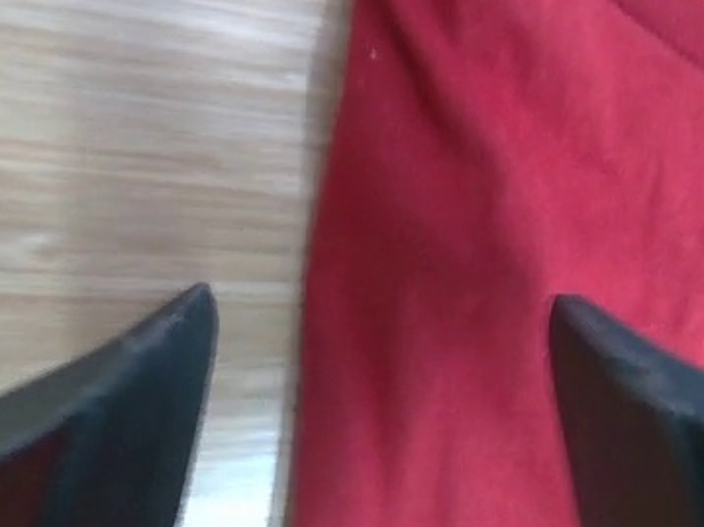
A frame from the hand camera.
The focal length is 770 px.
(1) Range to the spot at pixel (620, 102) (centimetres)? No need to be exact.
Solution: 18
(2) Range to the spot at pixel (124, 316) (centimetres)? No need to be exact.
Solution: 15
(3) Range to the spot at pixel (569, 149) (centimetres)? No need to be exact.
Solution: 18
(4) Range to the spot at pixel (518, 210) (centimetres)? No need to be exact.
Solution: 17
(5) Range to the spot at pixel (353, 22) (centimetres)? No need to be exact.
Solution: 16
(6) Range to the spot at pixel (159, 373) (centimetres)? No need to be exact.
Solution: 12
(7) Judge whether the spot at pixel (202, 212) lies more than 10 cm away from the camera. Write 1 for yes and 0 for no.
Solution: 1
